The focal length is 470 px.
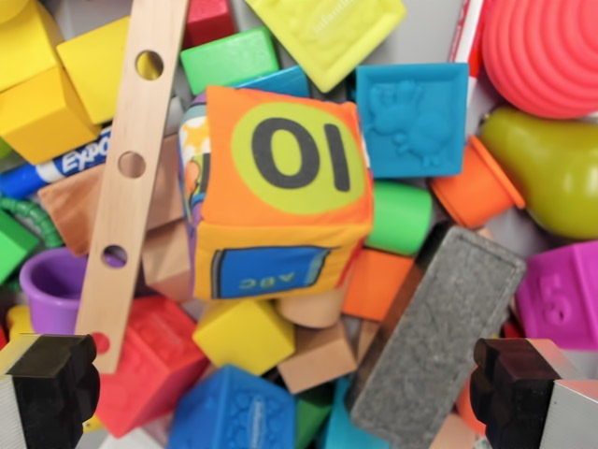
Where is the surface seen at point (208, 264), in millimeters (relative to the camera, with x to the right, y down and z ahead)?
(-41, 16, 200)

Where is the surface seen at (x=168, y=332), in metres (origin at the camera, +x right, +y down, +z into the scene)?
(-0.082, 0.064, 0.286)

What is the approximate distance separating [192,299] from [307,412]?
105mm

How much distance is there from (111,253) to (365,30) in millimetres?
200

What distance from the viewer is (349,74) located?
26.5 centimetres

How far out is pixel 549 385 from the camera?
0.301ft

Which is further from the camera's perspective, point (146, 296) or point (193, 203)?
point (146, 296)

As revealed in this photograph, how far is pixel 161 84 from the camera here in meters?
0.24

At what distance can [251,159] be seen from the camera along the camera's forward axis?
0.650ft

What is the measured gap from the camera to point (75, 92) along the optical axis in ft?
0.86

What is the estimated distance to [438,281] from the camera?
0.878ft

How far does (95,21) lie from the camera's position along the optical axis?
27.4cm

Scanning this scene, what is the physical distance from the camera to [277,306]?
0.953ft

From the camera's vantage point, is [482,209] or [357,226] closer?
[357,226]

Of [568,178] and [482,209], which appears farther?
[482,209]

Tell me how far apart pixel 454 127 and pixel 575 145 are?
2.56 inches

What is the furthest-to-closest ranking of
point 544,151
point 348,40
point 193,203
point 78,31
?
point 78,31, point 544,151, point 348,40, point 193,203

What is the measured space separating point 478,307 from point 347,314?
8.8cm

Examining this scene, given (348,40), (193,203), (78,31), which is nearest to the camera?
(193,203)

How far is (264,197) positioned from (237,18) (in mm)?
137

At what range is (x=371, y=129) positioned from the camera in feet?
0.79

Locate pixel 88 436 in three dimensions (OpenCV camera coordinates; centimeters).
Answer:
(-15.8, 15.3, 34.7)

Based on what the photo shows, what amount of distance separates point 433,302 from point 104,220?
0.605ft
